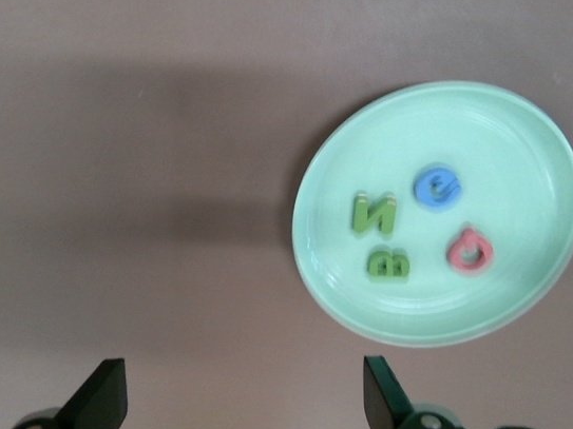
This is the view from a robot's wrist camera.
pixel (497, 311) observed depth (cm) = 32.1
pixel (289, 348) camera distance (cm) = 36.7
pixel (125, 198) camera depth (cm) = 31.8
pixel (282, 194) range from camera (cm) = 31.4
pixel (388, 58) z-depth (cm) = 27.6
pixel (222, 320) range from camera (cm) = 35.9
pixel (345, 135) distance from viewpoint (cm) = 27.8
